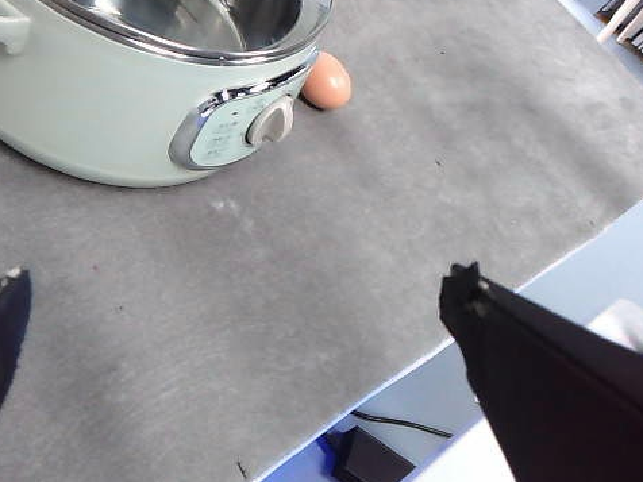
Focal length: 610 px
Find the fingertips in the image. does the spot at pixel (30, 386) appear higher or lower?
lower

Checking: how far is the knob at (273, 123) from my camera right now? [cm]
38.3

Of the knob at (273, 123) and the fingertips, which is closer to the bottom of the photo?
the fingertips

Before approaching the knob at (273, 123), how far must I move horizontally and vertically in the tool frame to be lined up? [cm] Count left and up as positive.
-2.1, -3.8

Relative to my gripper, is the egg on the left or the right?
right

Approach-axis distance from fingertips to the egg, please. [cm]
41.0

